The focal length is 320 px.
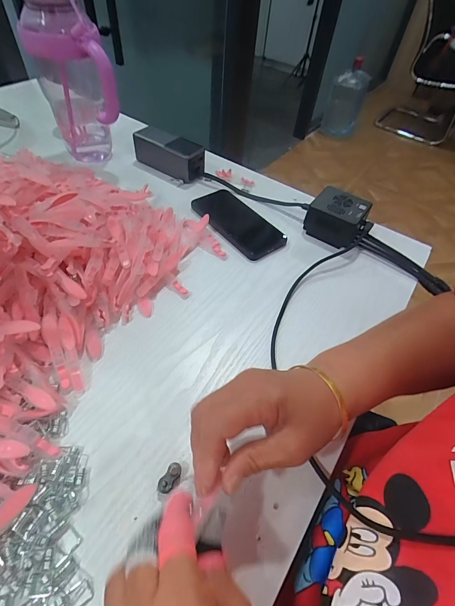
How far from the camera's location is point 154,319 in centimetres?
37.4

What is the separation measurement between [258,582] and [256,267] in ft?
1.09

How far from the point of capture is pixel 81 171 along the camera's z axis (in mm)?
560

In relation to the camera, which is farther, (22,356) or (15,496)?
(22,356)

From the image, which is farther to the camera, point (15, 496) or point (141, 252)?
point (141, 252)

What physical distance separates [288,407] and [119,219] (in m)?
0.34

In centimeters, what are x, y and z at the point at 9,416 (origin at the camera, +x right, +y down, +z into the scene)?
(-18.3, 9.5, 26.6)

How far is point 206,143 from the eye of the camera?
2.25 meters

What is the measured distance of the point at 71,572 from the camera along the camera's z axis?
22.8 cm

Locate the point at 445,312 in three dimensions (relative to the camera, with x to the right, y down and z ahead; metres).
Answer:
(0.206, 0.008, 0.296)

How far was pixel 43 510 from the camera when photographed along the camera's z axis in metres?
0.24

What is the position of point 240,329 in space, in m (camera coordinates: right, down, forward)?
(0.016, 0.032, 0.377)

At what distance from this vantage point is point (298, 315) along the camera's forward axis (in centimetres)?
39.8

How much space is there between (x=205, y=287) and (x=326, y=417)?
24.2cm

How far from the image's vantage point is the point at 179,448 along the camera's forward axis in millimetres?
286

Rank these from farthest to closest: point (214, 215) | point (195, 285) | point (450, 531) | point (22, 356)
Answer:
1. point (214, 215)
2. point (195, 285)
3. point (22, 356)
4. point (450, 531)

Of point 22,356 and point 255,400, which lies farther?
point 22,356

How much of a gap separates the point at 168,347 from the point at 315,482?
0.19 m

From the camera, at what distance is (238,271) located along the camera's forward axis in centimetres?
43.9

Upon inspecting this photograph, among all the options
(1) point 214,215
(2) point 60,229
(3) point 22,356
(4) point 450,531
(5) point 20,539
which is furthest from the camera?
(1) point 214,215

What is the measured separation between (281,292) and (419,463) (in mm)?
242

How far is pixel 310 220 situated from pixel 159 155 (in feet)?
0.95

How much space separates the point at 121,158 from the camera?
1.975 feet
